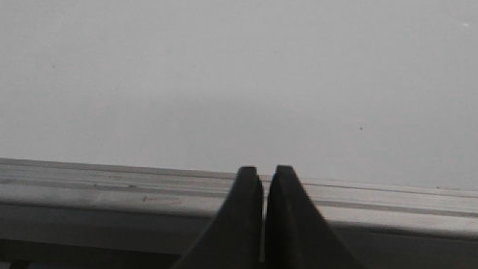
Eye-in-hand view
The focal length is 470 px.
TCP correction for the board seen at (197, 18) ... 1.2 in to the left / 0.5 in up
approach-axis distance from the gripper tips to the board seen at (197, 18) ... 5.0 in
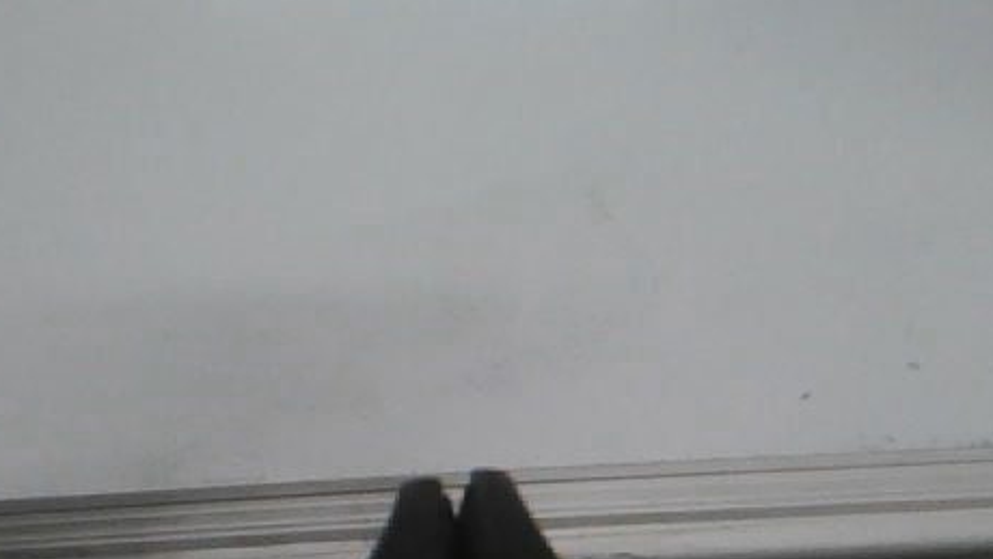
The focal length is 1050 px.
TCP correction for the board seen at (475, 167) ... 0.2 in to the right / 0.5 in up
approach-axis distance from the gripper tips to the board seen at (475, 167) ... 4.5 in
